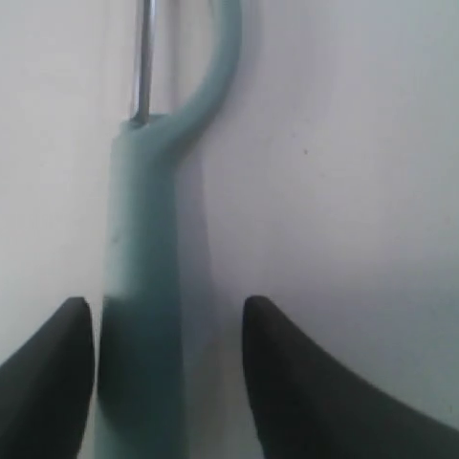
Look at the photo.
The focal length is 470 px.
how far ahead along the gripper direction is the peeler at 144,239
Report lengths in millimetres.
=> 9 mm.
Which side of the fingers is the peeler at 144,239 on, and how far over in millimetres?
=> 4 mm left.
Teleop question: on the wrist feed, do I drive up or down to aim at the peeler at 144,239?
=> Up.
